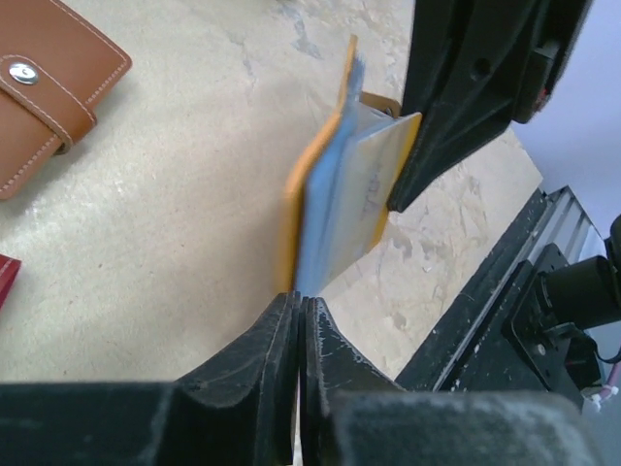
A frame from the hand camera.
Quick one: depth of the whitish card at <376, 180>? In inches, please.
7.7 in, roughly.

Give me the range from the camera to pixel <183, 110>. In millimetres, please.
The depth is 250 mm.

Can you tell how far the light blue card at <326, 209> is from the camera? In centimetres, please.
Estimated at 16.5 cm.

